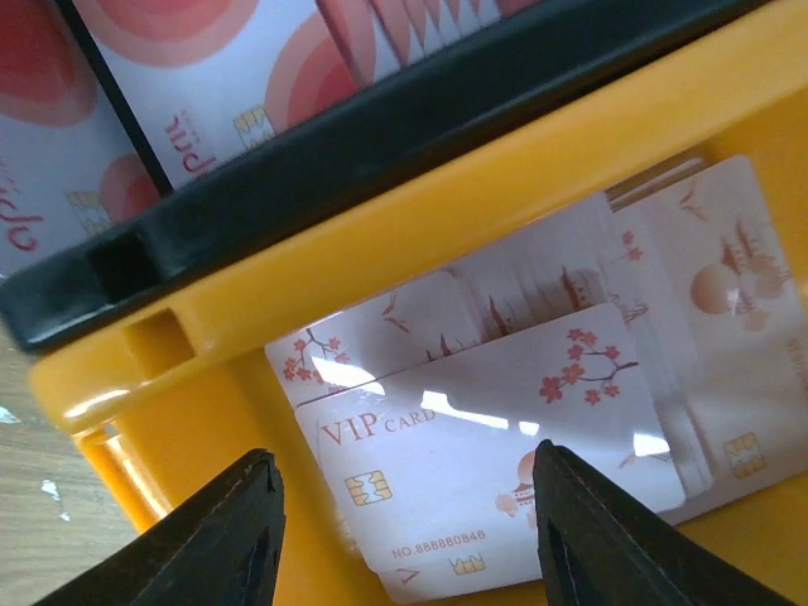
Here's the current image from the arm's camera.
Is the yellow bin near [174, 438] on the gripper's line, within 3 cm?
no

